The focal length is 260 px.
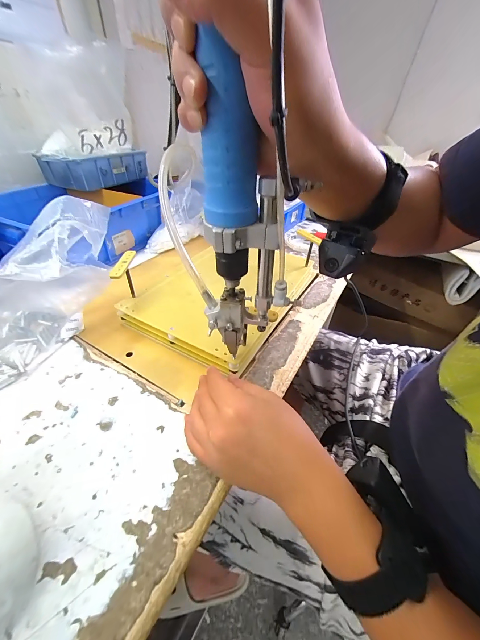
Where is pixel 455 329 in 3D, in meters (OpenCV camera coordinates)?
(0.737, 0.032, 0.877)

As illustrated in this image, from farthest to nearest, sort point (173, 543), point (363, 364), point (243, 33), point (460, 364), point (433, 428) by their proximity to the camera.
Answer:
point (363, 364) → point (433, 428) → point (460, 364) → point (173, 543) → point (243, 33)

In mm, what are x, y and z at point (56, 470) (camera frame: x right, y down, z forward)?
(-159, 131, 223)

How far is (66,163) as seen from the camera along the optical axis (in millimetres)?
489

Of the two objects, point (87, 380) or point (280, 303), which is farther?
point (87, 380)

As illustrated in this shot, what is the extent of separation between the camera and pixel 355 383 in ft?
1.485

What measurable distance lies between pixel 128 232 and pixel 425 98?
1.370 metres

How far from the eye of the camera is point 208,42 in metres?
0.119

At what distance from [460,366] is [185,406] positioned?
26.1 cm

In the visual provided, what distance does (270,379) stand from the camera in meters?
0.309

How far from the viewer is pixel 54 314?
1.195 ft

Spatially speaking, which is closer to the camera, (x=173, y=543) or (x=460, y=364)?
(x=173, y=543)

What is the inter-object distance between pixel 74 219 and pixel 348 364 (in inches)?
19.43

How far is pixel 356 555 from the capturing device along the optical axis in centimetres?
17.7

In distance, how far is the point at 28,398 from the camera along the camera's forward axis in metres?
0.273

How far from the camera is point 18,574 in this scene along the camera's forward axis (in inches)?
6.38

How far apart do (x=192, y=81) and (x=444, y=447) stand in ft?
1.156

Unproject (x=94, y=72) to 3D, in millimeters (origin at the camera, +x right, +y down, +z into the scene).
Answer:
(-262, -444, 461)

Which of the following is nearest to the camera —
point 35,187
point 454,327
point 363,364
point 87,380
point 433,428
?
point 433,428

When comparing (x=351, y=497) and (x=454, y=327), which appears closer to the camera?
(x=351, y=497)

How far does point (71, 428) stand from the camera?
251mm

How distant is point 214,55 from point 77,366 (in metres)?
0.319

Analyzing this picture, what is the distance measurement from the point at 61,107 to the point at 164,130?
12.44 inches
